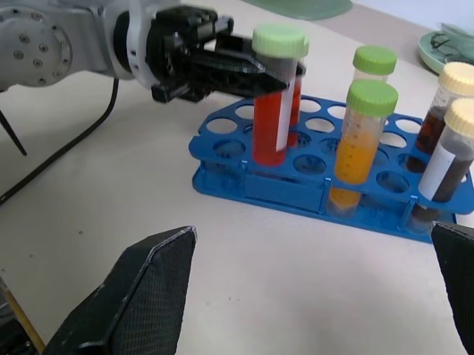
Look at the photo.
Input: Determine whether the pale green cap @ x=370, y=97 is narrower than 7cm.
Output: Yes
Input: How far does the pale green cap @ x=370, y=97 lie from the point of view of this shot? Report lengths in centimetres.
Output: 23.5
